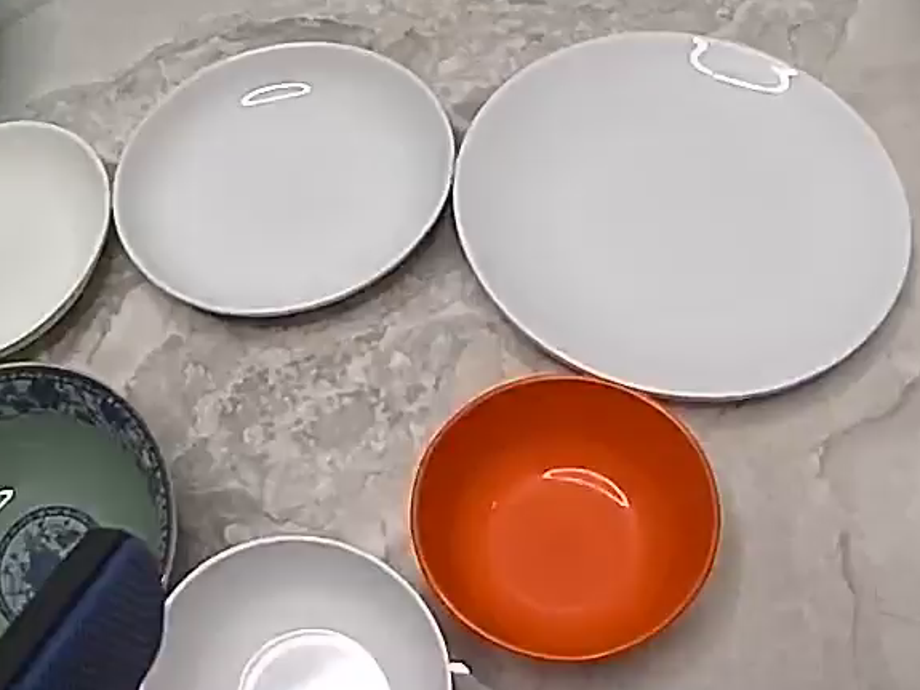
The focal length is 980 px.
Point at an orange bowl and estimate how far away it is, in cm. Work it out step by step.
Pixel: (560, 508)
Opposite edges: (410, 518), (719, 518)
Apparent size = 719 - 410 = 309 px
Real size: about 11.6 cm
Distance from the camera = focal length * real size / apparent size = 980 * 11.6 / 309 = 36.8 cm
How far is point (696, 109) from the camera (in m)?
0.540
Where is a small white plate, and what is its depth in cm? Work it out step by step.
Pixel: (285, 176)
Opposite edges: (130, 255), (438, 101)
Apparent size = sqrt((438 - 130)^2 + (255 - 101)^2) = 344 px
Real size: about 18.2 cm
Distance from the camera = focal length * real size / apparent size = 980 * 18.2 / 344 = 51.8 cm
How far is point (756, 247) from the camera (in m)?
0.486
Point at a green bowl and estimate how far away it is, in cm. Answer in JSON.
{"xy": [28, 458], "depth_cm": 38.4}
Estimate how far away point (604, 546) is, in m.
0.385
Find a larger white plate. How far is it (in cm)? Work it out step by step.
Pixel: (677, 212)
Opposite edges: (456, 216), (909, 216)
Apparent size = 909 - 456 = 453 px
Real size: about 23.4 cm
Distance from the camera = focal length * real size / apparent size = 980 * 23.4 / 453 = 50.6 cm
